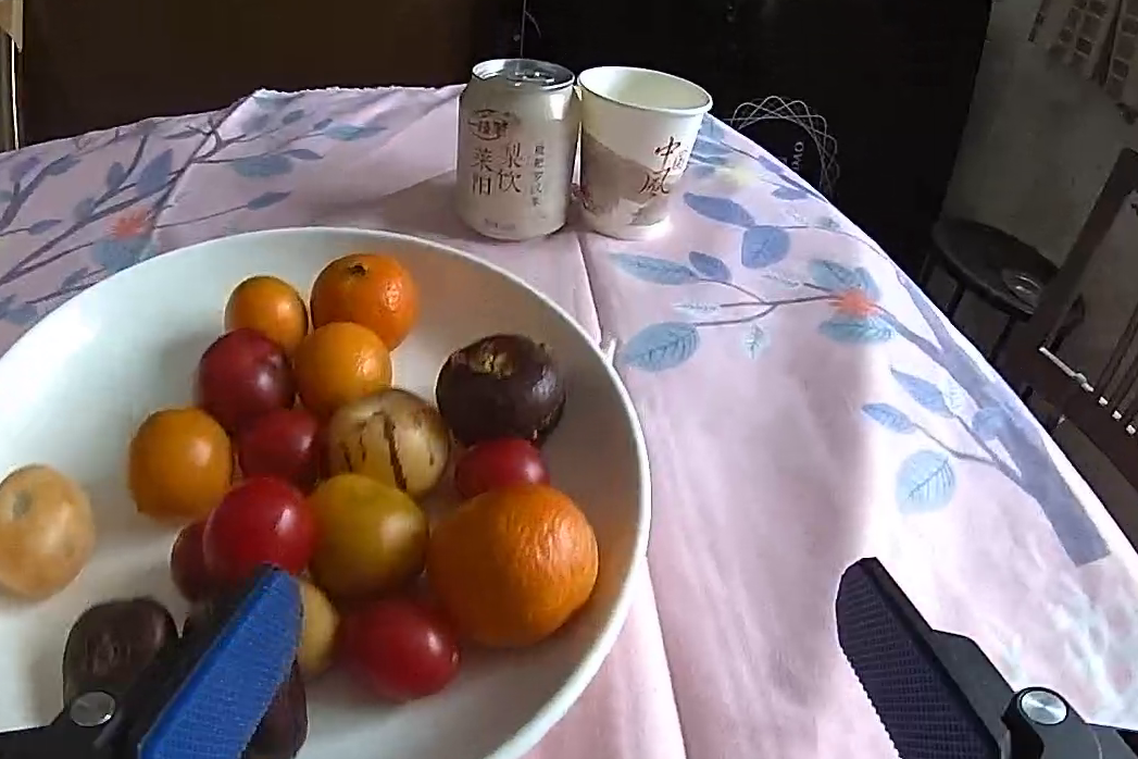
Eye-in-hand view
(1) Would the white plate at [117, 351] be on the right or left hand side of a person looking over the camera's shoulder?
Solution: Left.
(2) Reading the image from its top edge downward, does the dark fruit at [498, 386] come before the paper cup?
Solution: No.
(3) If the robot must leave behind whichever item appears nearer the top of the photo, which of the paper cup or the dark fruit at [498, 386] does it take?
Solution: The dark fruit.
